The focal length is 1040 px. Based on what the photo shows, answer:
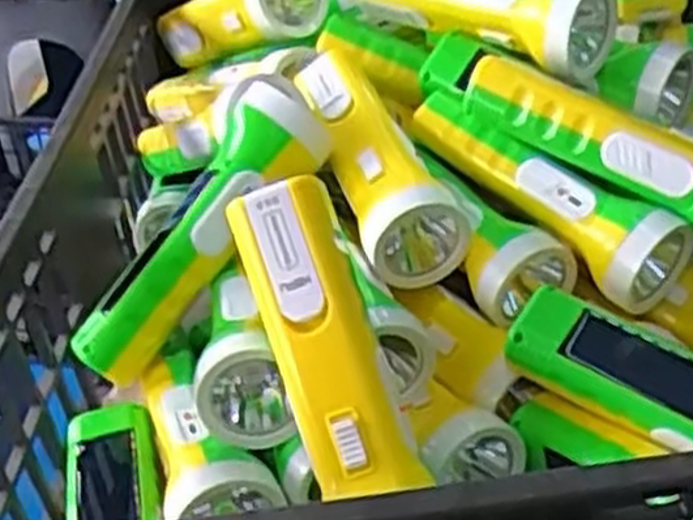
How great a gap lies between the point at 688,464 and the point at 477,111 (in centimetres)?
28.2

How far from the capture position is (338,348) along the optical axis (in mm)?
426

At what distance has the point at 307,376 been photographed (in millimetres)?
430

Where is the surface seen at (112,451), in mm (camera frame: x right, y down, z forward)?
(-122, 101, 551)

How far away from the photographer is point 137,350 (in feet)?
1.727

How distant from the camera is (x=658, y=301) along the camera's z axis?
1.719 ft

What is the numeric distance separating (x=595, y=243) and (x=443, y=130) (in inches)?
4.39

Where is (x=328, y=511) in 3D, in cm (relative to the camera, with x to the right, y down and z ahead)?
(-0.5, 7.8, 31.8)

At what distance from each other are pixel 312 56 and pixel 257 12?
0.291ft

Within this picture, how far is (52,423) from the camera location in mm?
512

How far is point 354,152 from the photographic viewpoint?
22.05 inches

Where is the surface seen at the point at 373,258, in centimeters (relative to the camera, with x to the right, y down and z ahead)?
(1.5, 0.0, 51.8)

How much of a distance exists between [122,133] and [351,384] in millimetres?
350

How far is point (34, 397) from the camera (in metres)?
0.497

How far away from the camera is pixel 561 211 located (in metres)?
0.520

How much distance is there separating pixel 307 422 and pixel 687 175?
0.225m

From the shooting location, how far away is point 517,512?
31.3 cm
